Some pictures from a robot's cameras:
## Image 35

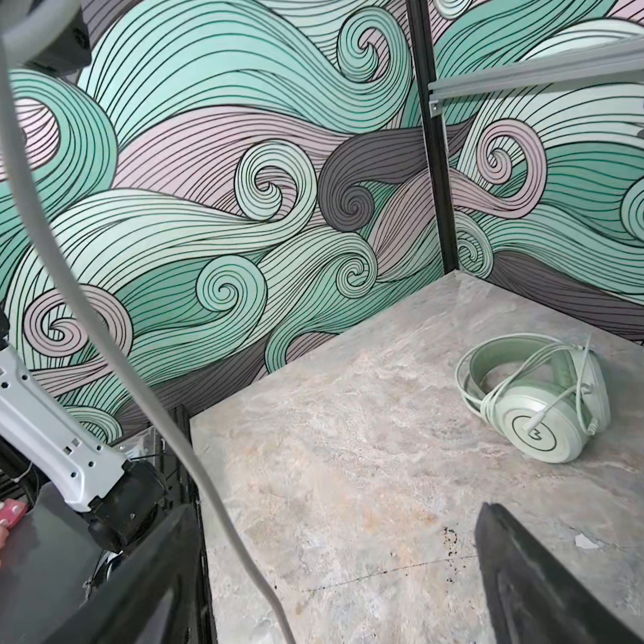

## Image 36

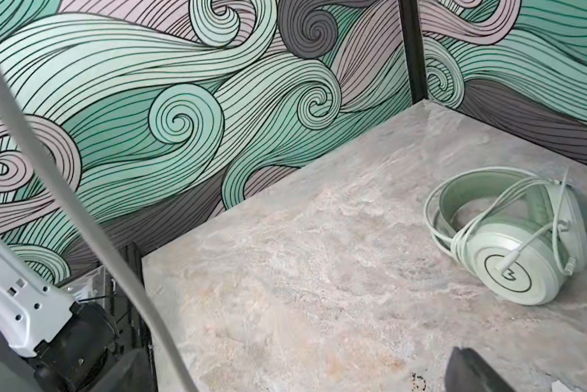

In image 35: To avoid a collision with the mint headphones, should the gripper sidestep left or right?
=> left
